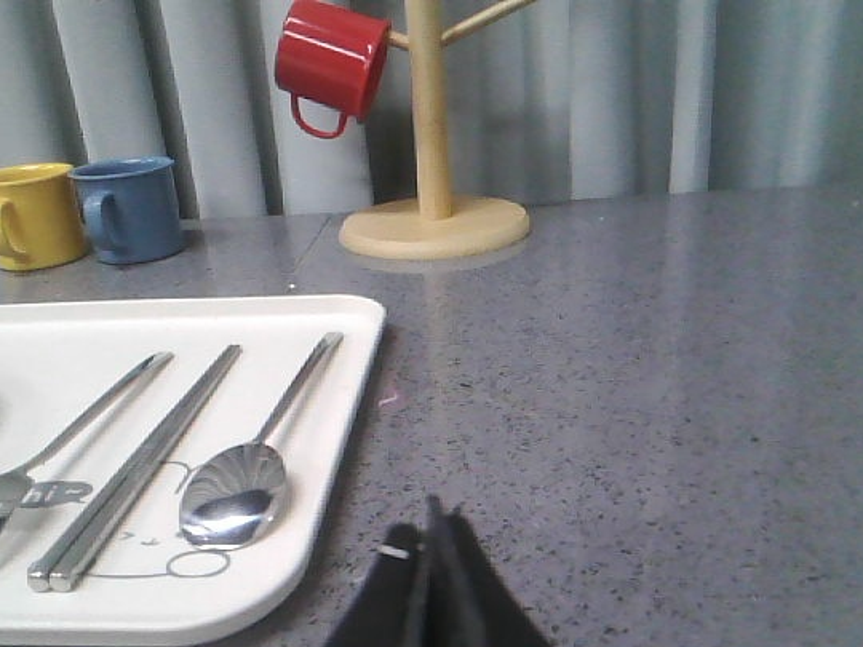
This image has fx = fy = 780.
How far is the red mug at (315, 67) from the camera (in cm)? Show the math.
Real size ≈ 7.4 cm
Edges: (275, 55), (377, 86)
Size in the image = √((377 − 275)² + (86 − 55)²) = 107 px
Depth = focal length × real size / size in the image = 780 × 7.4 / 107 = 53.9 cm
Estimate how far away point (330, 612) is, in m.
0.236
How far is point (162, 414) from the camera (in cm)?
36.0
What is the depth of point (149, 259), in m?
0.599
